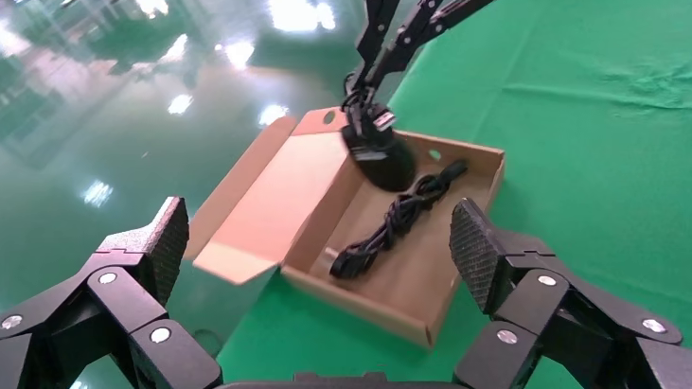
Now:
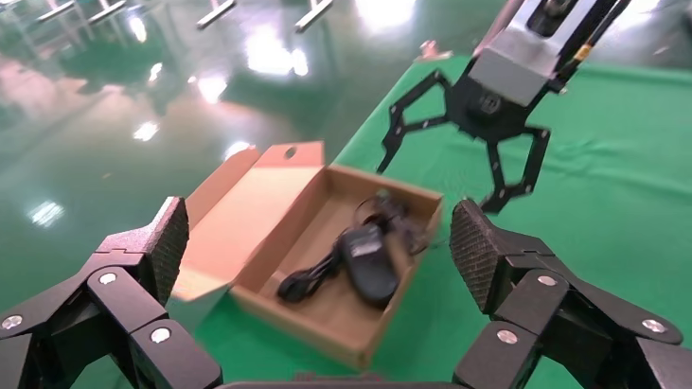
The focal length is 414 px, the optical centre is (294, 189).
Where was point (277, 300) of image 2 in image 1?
[330, 278]
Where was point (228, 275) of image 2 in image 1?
[276, 256]
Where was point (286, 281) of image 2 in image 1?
[339, 257]
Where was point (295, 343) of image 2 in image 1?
[354, 321]
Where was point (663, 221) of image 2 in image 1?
out of view
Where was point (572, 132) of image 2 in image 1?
[656, 60]
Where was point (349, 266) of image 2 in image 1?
[405, 236]
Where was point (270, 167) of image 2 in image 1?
[309, 135]
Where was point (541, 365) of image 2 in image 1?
hidden
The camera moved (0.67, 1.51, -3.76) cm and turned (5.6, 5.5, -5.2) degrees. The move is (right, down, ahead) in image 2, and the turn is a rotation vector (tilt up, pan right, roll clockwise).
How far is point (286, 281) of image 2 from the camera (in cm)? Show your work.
Same point in image 1: (339, 257)
Lens distortion: small
Without the rotation = (339, 257) rotated by (-5.6, -5.5, 5.2) degrees = (291, 301)
Shift in y = 301 - 281 = 20 px
Pixels from centre = 301 - 189 = 112 px
Depth = (focal length * move down - pixels from centre * move ahead) / shift = (414 * 1.51 - 112 * (-3.76)) / 20 = (625.14 - (-421.12)) / 20 = 1046.26 / 20 = 52.3 cm
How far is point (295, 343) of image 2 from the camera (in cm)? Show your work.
Same point in image 1: (354, 321)
Lens distortion: small
Without the rotation = (354, 321) rotated by (-5.6, -5.5, 5.2) degrees = (301, 369)
Shift in y = 369 - 343 = 26 px
Pixels from centre = 369 - 189 = 180 px
Depth = (focal length * move down - pixels from centre * move ahead) / shift = (414 * 1.51 - 180 * (-3.76)) / 26 = (625.14 - (-676.8)) / 26 = 1301.94 / 26 = 50.1 cm
